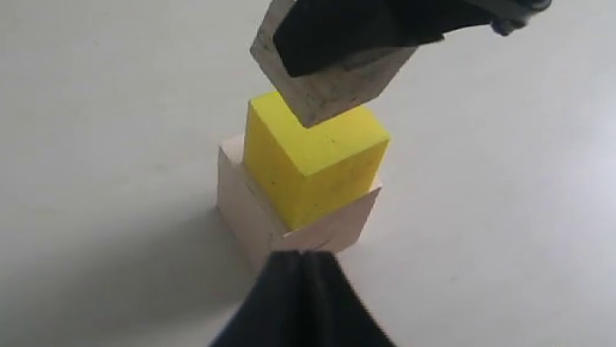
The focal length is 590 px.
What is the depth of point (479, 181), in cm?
49.6
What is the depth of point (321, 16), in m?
0.23
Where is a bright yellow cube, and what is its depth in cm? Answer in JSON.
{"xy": [315, 170], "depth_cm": 31.2}
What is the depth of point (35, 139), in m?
0.47
